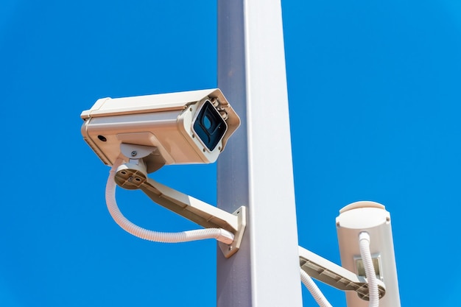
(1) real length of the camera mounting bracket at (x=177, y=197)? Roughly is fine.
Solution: approx. 0.3 m
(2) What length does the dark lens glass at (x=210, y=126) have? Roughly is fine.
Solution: approx. 0.1 m
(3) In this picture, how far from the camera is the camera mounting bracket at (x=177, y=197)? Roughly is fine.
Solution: approx. 1.9 m
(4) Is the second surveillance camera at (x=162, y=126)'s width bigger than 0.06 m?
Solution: yes
